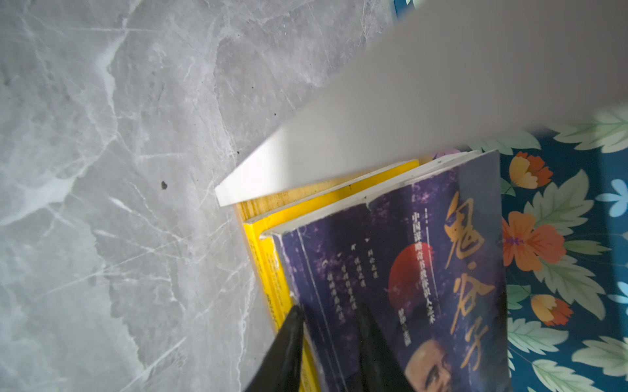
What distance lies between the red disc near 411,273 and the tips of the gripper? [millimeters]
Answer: 53 mm
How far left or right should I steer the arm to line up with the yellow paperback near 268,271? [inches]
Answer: left 1.1 in
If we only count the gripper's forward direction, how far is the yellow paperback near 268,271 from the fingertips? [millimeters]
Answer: 21 mm
